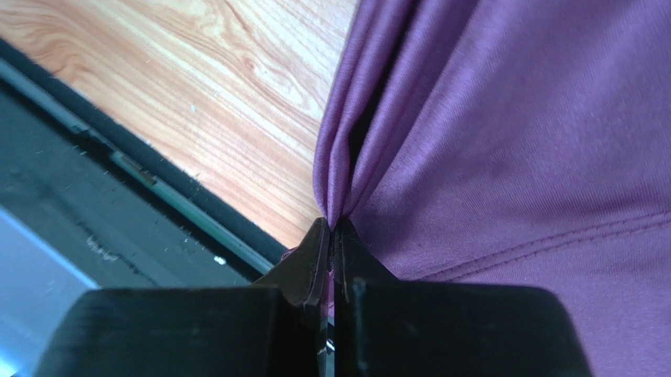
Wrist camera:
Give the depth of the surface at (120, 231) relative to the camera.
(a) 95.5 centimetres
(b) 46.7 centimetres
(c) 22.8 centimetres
(c)
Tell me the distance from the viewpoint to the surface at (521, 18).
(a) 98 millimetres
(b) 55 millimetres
(a)
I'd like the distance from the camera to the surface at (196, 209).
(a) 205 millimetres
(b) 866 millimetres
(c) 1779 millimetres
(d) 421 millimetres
(a)
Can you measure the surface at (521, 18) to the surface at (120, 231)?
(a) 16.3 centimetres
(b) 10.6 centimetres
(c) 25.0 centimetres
(c)
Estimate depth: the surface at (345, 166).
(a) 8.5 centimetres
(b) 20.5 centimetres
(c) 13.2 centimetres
(c)
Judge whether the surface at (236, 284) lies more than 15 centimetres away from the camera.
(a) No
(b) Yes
(b)
